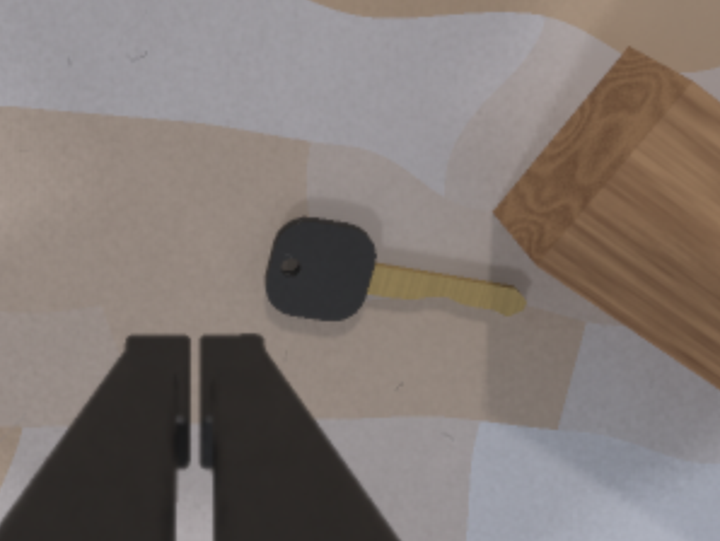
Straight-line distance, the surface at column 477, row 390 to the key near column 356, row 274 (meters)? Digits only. 0.041
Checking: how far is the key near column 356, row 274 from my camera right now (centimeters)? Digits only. 22.4
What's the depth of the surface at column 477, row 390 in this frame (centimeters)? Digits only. 24.5
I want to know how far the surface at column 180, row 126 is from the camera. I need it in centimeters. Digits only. 20.8
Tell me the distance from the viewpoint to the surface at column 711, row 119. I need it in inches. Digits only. 7.8
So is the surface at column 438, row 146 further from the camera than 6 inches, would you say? Yes.
